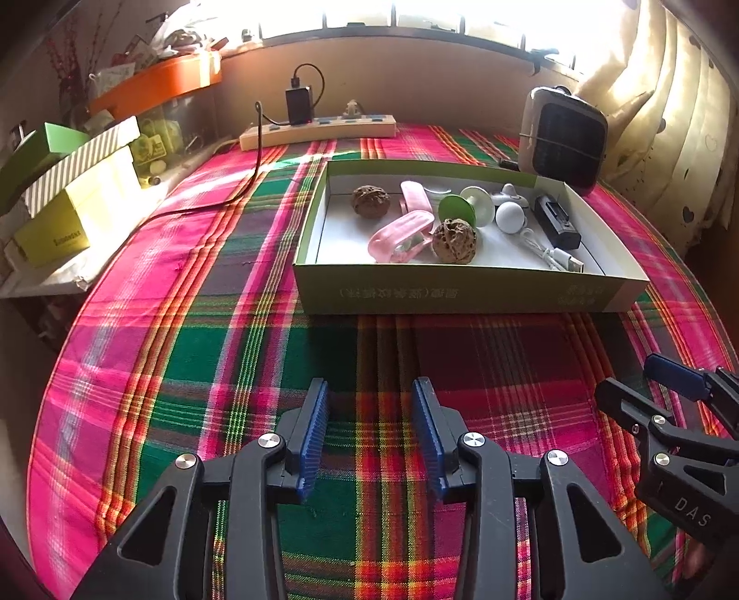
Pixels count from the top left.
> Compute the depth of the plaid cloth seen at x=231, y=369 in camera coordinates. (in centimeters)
About 13.4 cm.
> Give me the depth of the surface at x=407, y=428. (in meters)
Maybe 0.116 m.
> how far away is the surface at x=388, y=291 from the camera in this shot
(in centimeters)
Approximately 13.7 cm.
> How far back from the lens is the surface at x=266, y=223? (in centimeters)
21.9 cm.
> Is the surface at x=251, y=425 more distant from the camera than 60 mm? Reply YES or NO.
YES
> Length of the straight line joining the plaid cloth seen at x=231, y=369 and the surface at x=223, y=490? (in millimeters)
Estimated: 81 mm.
